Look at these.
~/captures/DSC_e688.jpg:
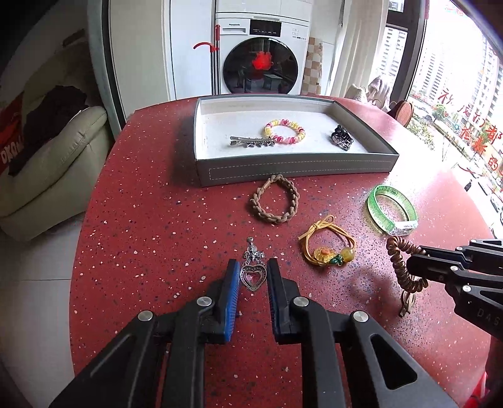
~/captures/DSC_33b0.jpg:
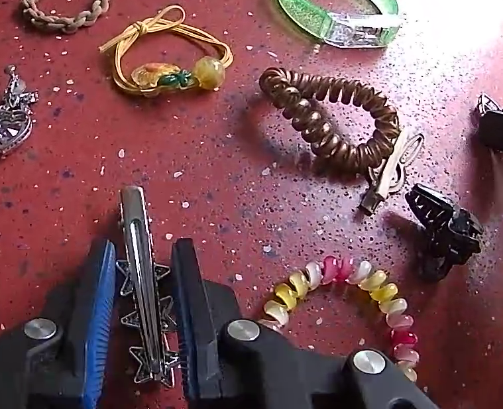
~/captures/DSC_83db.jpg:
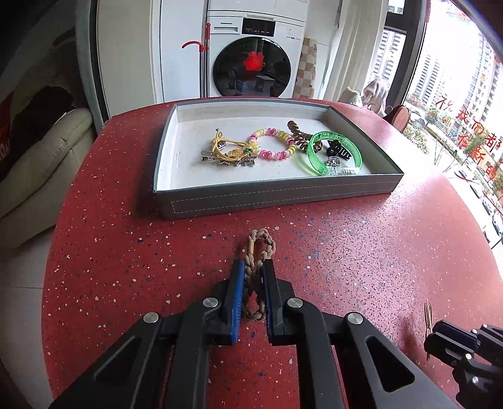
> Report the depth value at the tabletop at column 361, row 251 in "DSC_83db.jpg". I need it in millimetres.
162 mm
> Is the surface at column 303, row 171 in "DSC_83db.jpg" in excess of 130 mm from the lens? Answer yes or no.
yes
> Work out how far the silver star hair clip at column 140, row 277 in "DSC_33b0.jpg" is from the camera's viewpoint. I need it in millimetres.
118 mm
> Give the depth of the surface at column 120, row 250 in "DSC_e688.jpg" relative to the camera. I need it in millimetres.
155 mm
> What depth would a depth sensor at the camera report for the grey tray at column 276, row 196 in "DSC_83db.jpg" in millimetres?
172 mm
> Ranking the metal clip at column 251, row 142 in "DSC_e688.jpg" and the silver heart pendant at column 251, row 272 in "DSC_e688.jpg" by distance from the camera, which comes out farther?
the metal clip
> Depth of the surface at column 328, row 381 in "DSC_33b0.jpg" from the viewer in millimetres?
76 mm
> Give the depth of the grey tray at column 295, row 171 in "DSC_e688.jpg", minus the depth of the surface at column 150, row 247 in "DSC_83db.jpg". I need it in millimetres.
68 mm
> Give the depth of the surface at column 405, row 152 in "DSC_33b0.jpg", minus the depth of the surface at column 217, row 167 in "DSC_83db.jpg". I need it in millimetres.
-33 mm
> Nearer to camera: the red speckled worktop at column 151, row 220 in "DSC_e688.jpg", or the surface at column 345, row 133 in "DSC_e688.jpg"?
the red speckled worktop at column 151, row 220 in "DSC_e688.jpg"
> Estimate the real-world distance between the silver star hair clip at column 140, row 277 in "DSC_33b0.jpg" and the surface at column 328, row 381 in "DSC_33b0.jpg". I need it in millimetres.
66 mm
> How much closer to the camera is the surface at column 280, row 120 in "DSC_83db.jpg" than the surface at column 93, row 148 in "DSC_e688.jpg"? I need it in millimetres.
290 mm
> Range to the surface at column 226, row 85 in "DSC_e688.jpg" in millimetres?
1025 mm
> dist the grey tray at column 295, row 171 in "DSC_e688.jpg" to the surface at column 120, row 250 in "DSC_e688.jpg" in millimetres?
206 mm
